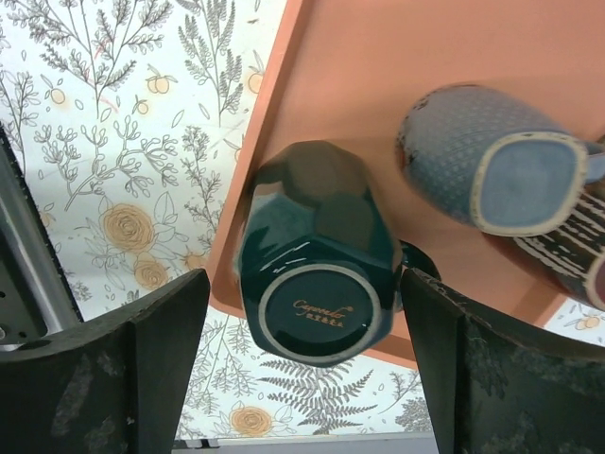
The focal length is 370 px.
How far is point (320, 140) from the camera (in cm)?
22.6
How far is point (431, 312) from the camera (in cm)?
11.5
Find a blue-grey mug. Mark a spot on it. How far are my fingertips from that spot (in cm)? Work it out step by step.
Where the fingertips would meet: pixel (301, 279), depth ≈ 14.9 cm
Blue-grey mug: pixel (492, 161), depth ≈ 14.0 cm
Ahead = object depth - fingertip depth = 14.0 - 14.9 = -0.9 cm
Right of the fingertips ≈ 7.3 cm
Down from the fingertips ≈ -4.6 cm
Straight-line distance = √(ahead² + right² + down²) = √((-0.9)² + 7.3² + (-4.6)²) = 8.7 cm
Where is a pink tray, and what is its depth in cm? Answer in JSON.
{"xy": [359, 76], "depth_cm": 21.0}
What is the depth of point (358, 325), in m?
0.139
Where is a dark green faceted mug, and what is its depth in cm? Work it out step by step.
Pixel: (317, 236)
Edge pixels: (240, 253), (400, 255)
Apparent size = √((400 - 240)² + (255 - 253)²) = 160 px
Physical size ≈ 6.2 cm
Depth = focal length × physical size / apparent size = 370 × 6.2 / 160 = 14.3 cm
